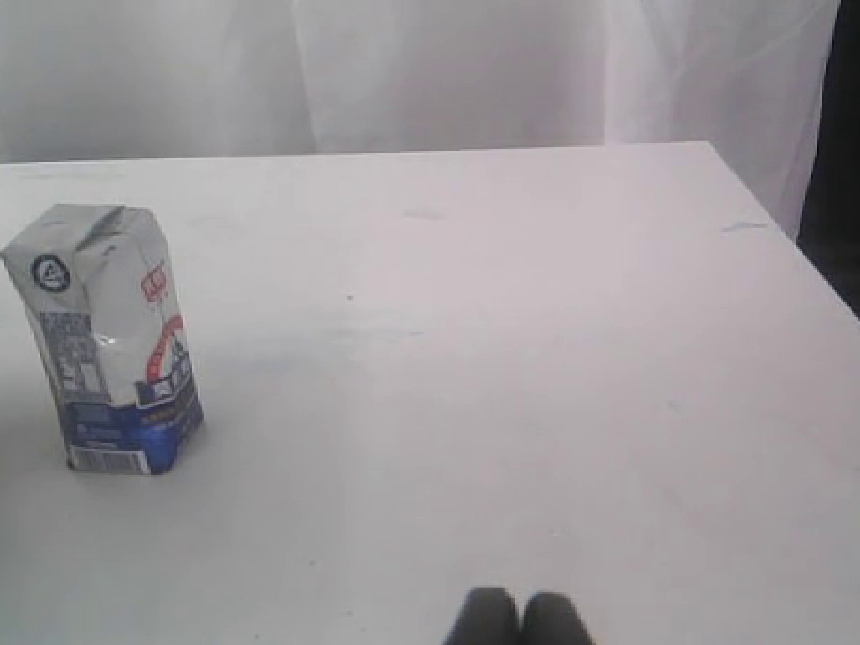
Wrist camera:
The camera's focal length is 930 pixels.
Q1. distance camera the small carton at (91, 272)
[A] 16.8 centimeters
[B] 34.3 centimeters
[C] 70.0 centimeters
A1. B

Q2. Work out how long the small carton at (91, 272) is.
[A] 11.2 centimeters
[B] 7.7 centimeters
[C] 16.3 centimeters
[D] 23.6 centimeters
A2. A

